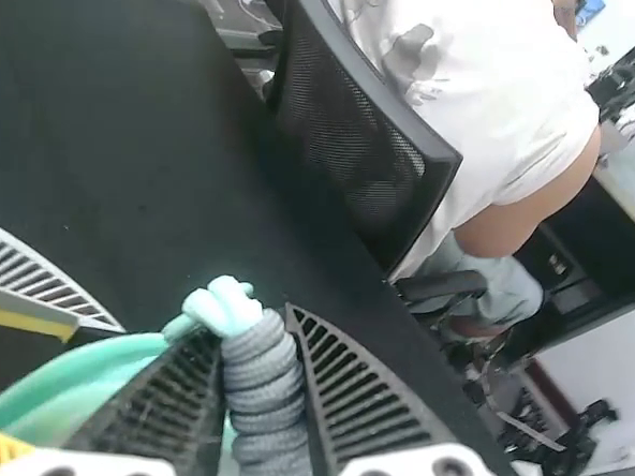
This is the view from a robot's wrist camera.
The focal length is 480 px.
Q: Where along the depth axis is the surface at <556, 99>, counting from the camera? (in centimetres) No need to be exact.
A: 48 cm
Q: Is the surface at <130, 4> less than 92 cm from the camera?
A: yes
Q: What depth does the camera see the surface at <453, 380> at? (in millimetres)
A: 501 mm
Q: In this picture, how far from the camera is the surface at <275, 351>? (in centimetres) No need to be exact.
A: 11 cm
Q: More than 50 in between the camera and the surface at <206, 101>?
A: no
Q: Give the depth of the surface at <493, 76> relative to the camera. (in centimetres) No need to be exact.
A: 49 cm
